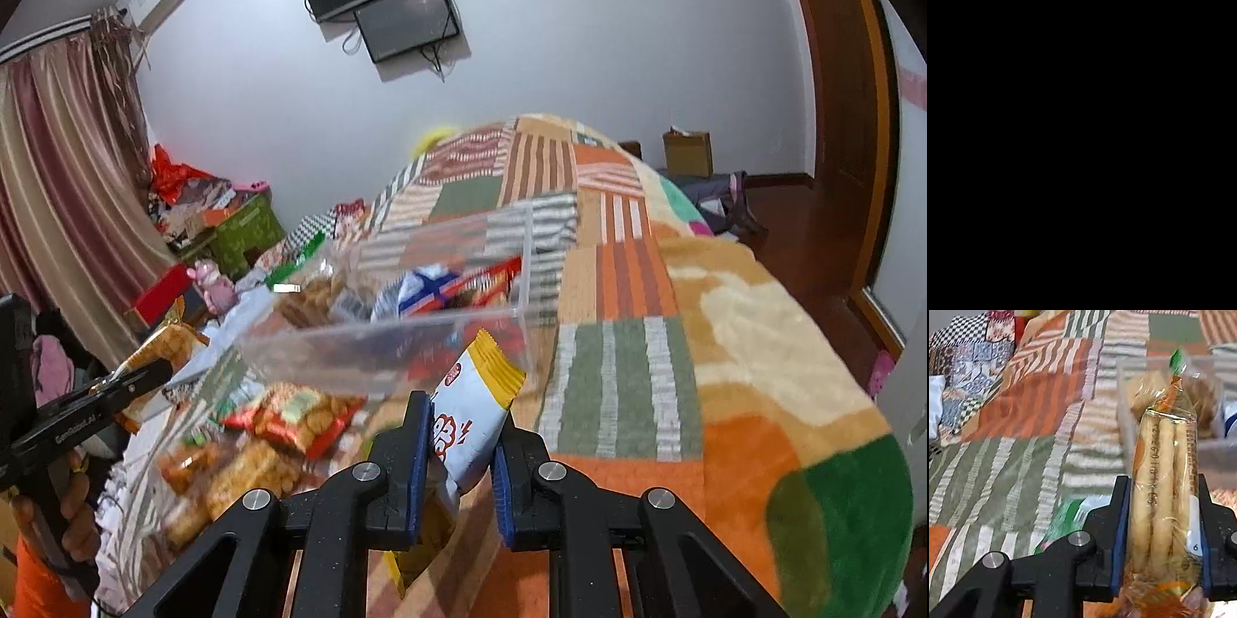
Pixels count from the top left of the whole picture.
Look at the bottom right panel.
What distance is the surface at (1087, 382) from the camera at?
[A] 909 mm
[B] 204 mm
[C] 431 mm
[C] 431 mm
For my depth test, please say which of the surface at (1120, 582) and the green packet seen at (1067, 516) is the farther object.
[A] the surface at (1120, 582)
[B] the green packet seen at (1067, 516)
[B] the green packet seen at (1067, 516)
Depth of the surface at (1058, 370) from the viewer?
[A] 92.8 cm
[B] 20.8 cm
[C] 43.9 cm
[C] 43.9 cm
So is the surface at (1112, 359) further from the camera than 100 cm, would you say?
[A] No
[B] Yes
[A] No
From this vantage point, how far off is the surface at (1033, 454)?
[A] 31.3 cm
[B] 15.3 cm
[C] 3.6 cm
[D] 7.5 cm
[A] 31.3 cm
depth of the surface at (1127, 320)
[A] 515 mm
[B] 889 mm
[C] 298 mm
[A] 515 mm
